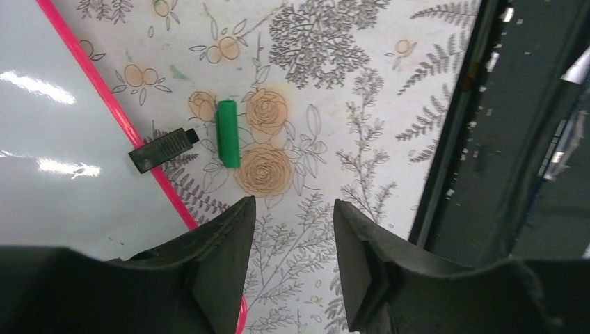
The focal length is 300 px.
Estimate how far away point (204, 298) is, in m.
0.07
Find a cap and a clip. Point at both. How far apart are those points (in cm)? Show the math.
Cap: at (227, 133), depth ≈ 18.5 cm
Clip: at (162, 149), depth ≈ 16.2 cm
Difference in the image plane ≈ 3.3 cm
Depth difference = 18.5 − 16.2 = 2.3 cm
Straight-line distance = √(difference in the image plane² + depth difference²) = √(3.3² + 2.3²) = 4.0 cm
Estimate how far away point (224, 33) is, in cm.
17.2
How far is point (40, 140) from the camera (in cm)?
13.9
